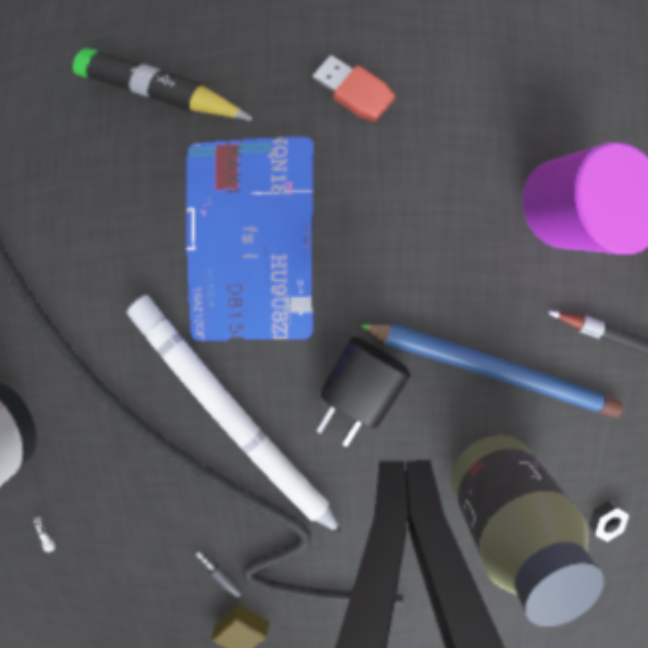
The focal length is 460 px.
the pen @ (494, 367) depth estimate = 18.9 centimetres
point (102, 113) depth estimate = 18.4 centimetres
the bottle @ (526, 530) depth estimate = 13.8 centimetres
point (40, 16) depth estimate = 17.5 centimetres
